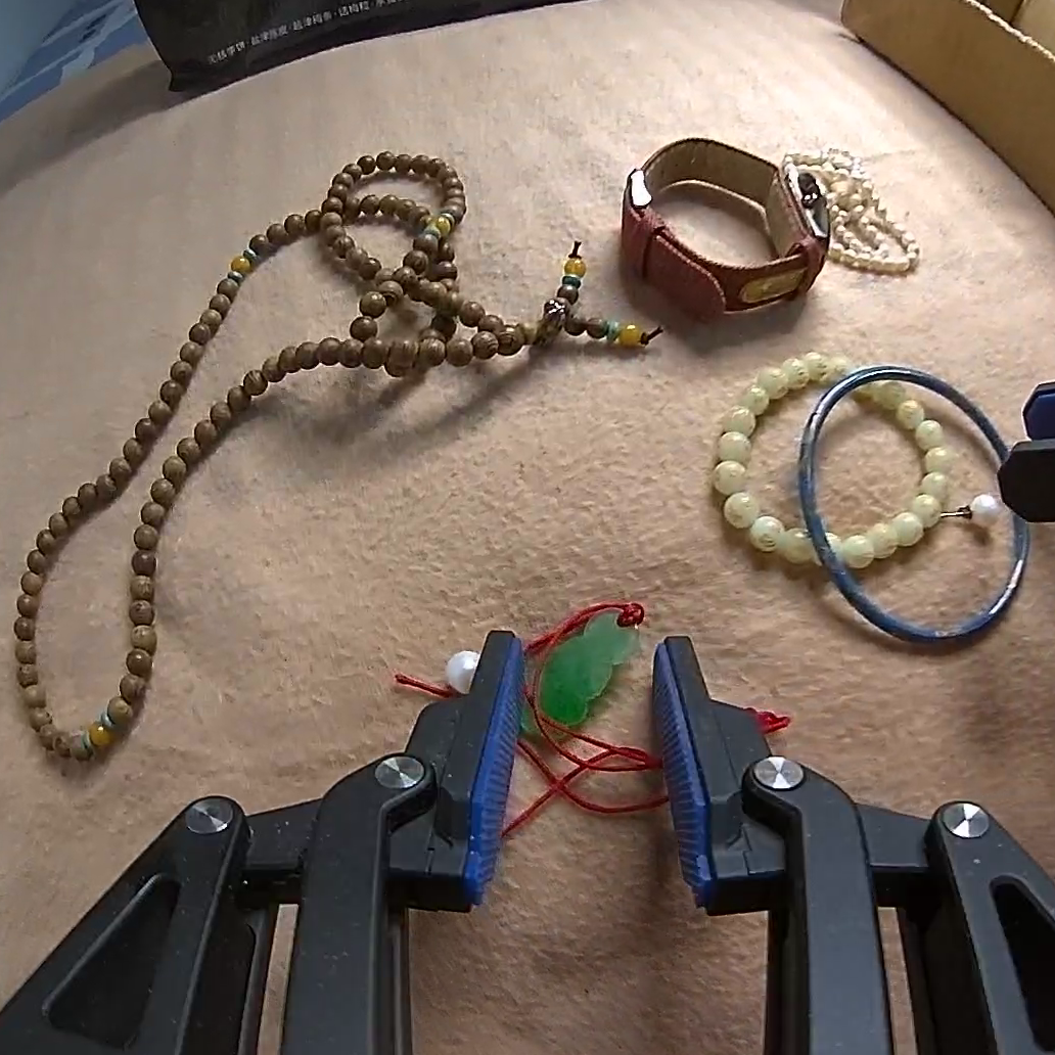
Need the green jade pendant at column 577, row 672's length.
0.025 meters
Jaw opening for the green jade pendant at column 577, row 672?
0.013 meters
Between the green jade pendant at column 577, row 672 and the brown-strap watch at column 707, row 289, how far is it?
0.098 meters
